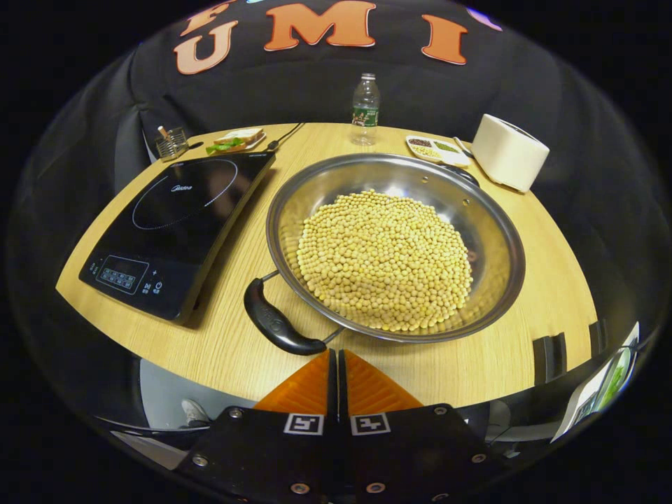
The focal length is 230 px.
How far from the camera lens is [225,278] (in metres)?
0.236

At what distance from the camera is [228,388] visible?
155 millimetres

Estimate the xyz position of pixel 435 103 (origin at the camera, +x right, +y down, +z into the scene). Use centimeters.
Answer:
(32.7, -55.4, 52.8)

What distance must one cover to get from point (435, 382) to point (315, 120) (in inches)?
32.12

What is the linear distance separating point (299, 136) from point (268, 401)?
0.629 metres

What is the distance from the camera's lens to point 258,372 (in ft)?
0.554

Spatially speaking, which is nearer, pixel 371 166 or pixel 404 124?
pixel 371 166

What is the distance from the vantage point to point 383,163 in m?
0.276

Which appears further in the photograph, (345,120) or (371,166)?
(345,120)

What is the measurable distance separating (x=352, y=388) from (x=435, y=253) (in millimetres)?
198

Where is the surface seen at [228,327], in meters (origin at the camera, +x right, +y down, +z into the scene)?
(-0.109, 0.086, 0.198)

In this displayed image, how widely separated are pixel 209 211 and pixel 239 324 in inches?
6.30

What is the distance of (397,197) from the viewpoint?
0.977ft

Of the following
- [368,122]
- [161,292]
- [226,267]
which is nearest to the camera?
[161,292]

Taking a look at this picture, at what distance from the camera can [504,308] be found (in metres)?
0.139

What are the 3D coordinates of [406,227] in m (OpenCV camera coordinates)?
(0.088, -0.035, 0.269)

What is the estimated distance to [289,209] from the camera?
9.32 inches

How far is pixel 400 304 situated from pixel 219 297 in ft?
0.626

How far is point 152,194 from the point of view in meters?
0.277

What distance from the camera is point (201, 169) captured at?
0.320m

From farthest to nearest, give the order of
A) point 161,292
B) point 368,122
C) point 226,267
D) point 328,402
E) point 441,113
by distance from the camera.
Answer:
1. point 441,113
2. point 368,122
3. point 226,267
4. point 161,292
5. point 328,402

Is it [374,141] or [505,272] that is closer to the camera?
[505,272]

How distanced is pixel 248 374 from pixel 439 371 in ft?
0.586
